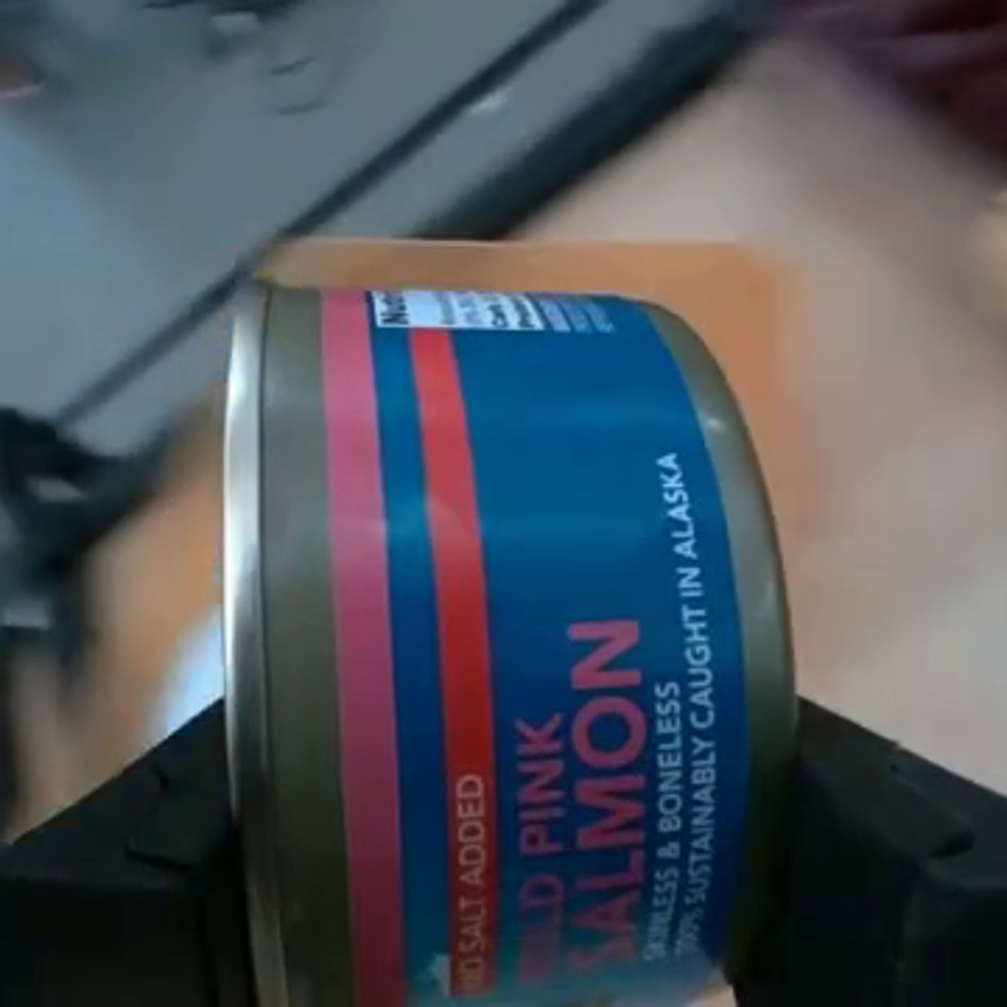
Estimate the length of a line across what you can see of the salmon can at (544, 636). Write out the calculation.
Actual size ≈ 4.4 cm
Edge pixels: (227, 636), (787, 636)
Size in the image = 787 - 227 = 560 px
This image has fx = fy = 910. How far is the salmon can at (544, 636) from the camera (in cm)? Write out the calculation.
Distance = focal length · actual size / size in the image = 910 · 4.4 / 560 = 7.2 cm
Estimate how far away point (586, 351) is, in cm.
8.3
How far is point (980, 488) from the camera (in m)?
0.25
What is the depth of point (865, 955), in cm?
6.3
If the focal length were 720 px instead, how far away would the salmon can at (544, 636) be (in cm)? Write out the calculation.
Distance = focal length · actual size / size in the image = 720 · 4.4 / 560 = 5.7 cm
